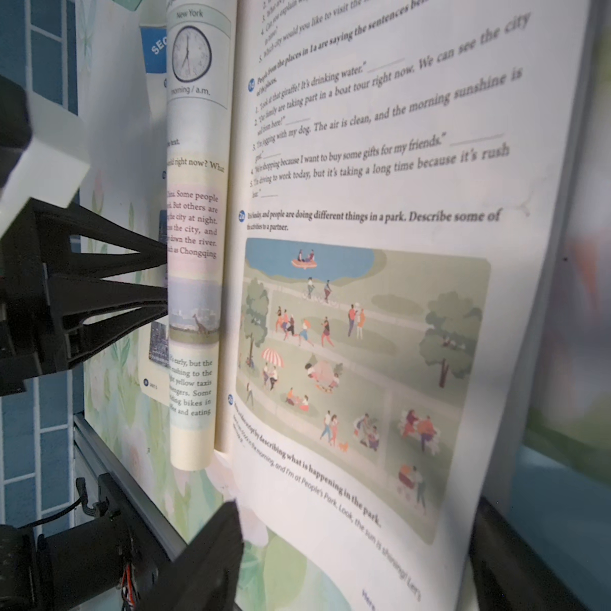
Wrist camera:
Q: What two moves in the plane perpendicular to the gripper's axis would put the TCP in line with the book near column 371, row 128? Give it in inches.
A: right 0.4 in; up 3.5 in
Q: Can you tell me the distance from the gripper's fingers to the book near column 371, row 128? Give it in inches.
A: 4.4 in
